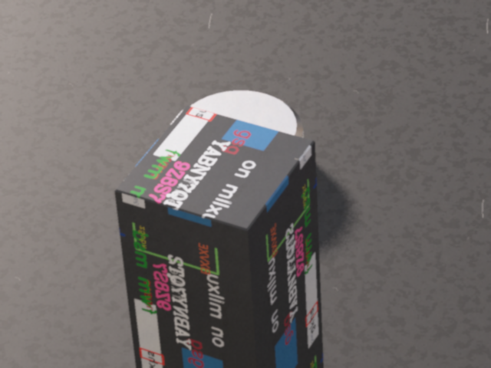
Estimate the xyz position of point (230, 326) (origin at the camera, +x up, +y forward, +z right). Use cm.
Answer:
(-7.2, 104.4, -0.8)

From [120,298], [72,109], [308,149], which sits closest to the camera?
[308,149]

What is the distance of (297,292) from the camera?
3.539 feet

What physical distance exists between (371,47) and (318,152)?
0.12m

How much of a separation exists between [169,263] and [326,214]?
28.9cm

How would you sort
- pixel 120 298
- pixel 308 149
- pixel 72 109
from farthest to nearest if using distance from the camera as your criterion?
1. pixel 72 109
2. pixel 120 298
3. pixel 308 149

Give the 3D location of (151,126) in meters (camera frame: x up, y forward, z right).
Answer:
(0.039, 1.389, -0.063)

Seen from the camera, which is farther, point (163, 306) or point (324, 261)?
point (324, 261)

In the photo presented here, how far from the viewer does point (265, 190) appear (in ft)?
3.33

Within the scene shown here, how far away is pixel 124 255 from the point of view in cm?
104.9

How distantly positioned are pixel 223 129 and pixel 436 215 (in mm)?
287

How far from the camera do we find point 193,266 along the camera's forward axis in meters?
1.03

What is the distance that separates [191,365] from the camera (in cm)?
107.8

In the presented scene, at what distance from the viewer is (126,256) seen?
3.441ft

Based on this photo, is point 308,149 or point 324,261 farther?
point 324,261

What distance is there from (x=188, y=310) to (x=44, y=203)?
0.30 meters

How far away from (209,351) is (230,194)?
9.6cm

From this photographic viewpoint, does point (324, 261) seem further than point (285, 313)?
Yes

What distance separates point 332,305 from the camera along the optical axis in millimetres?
1246

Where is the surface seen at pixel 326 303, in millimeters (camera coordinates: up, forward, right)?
(-73, 1247, 49)

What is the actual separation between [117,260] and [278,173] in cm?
28.5

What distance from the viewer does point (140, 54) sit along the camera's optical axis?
1452mm

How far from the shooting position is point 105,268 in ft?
4.21
